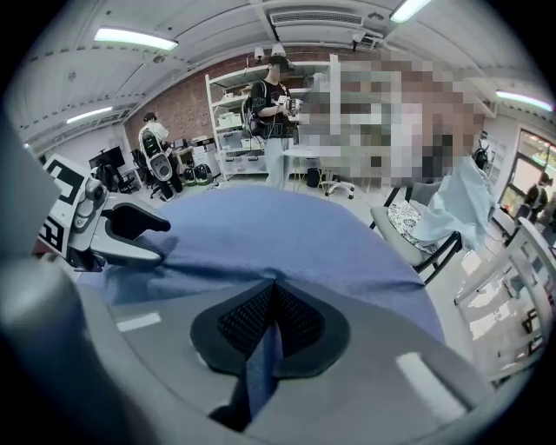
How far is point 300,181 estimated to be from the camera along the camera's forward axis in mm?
2186

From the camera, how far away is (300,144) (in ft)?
6.092

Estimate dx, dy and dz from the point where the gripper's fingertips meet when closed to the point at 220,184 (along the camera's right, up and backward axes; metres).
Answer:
(-1.053, 0.709, -2.228)

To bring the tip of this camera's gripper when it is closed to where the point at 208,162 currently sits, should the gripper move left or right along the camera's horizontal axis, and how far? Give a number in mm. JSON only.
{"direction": "left", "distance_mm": 1393}

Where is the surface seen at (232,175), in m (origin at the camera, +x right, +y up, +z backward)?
(-0.931, 0.940, -2.636)

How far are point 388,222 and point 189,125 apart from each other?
4041 mm

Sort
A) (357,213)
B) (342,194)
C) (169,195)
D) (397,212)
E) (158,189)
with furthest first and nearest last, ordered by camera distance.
(158,189), (169,195), (342,194), (357,213), (397,212)

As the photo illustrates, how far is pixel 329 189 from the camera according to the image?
1712 millimetres

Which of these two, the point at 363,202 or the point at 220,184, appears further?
the point at 220,184

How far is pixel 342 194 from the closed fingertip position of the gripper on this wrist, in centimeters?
197.4

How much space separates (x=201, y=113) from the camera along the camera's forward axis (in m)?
2.280

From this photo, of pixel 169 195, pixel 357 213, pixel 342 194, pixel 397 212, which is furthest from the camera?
pixel 169 195

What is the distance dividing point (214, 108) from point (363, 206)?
2.841 meters

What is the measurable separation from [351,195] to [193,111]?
3756 mm

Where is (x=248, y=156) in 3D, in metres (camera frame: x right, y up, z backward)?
(-0.456, 1.041, -2.044)

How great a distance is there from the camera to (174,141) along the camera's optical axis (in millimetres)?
2563

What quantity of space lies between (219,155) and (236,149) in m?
0.406

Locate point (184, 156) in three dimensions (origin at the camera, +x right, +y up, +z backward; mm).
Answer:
(-2232, 1523, -2645)

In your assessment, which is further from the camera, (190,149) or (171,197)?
(190,149)

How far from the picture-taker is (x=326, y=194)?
5.727 ft

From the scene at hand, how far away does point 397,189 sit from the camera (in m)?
0.632

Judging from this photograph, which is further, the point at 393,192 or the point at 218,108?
the point at 218,108

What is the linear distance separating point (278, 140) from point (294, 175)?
1.294 meters

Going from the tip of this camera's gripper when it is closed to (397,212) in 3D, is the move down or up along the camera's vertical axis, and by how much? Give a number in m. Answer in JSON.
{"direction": "up", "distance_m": 0.093}

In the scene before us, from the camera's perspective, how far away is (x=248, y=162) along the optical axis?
7.021 feet

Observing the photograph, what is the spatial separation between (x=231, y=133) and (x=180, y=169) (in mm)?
1672

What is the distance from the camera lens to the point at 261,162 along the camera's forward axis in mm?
2104
